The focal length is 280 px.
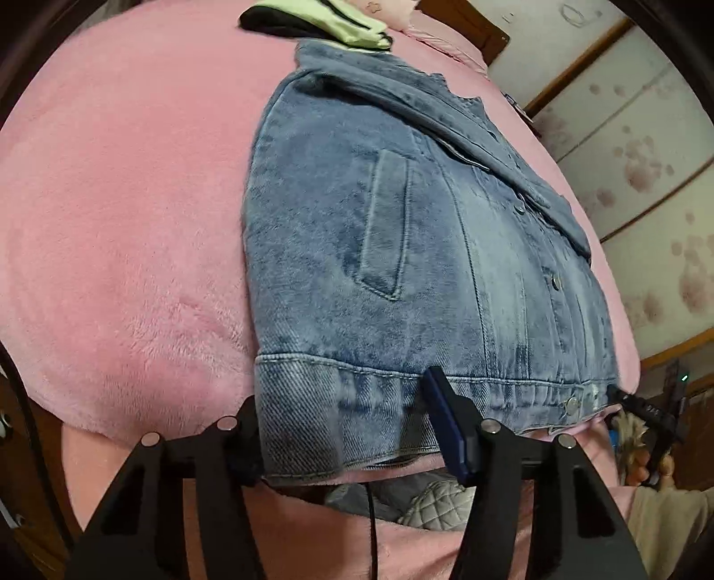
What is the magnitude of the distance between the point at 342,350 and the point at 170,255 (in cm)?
7.9

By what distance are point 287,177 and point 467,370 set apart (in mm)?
134

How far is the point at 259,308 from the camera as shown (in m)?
0.087

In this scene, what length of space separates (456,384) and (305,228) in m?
0.102

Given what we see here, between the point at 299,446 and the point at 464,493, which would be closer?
the point at 299,446

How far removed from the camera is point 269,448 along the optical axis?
0.068m

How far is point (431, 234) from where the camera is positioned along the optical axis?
157mm

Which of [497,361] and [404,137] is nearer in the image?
[497,361]

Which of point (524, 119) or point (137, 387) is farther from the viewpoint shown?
point (524, 119)

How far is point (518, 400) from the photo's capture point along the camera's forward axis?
14.6 cm

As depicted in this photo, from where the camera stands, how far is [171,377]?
77mm

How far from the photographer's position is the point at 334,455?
0.240 ft

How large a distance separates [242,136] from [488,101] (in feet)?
3.145

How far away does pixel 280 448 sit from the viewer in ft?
0.226

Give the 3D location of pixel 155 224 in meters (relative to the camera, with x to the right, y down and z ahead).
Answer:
(-0.088, -0.035, 0.094)

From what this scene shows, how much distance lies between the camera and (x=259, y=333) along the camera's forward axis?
83 millimetres

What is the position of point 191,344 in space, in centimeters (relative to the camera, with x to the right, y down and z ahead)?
(-5.8, 1.5, 8.5)

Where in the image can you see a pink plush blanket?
[111, 222]

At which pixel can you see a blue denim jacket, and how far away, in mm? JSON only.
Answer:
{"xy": [401, 249], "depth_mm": 140}
